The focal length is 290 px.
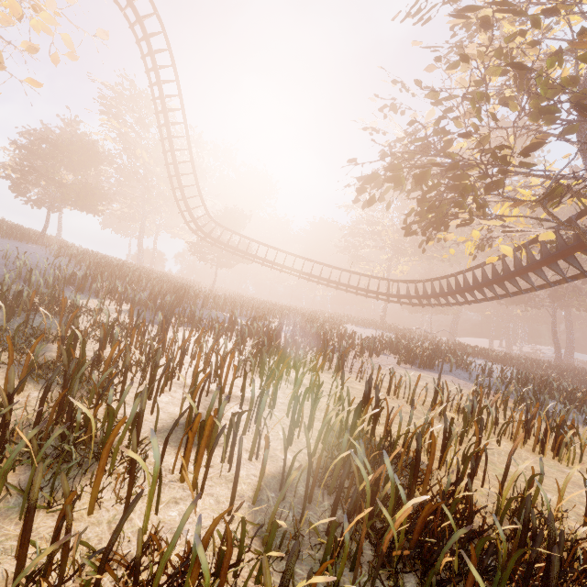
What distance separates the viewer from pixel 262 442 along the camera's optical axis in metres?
5.35

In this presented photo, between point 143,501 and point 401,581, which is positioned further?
point 143,501

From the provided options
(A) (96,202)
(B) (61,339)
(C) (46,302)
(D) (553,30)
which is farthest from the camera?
(A) (96,202)

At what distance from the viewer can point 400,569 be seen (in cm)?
308

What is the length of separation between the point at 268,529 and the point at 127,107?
2102 inches

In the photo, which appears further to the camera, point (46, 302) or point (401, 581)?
point (46, 302)

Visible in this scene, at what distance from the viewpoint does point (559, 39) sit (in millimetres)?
10078

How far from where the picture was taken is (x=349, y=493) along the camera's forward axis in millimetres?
4441

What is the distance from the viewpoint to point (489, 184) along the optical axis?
8555 millimetres

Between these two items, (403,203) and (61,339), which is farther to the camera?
(403,203)

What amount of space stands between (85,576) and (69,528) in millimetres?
536

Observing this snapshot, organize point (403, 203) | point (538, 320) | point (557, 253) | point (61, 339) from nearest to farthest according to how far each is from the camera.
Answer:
point (61, 339)
point (557, 253)
point (403, 203)
point (538, 320)

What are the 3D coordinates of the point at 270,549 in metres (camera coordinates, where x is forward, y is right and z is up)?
(2.77, -0.22, -2.42)

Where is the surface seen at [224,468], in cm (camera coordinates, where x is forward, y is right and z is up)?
(440, -104, -262)

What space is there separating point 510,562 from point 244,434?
3968mm

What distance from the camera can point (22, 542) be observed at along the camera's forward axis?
7.50 ft

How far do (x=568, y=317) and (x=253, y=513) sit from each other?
67.6 meters

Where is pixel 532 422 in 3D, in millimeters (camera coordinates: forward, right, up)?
(8594, 6996, -3773)

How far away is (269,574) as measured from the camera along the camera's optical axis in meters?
1.89

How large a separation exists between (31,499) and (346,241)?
4236 centimetres

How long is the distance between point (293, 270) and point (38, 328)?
2063 centimetres

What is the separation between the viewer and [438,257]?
140 feet

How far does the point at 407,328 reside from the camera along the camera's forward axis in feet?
136
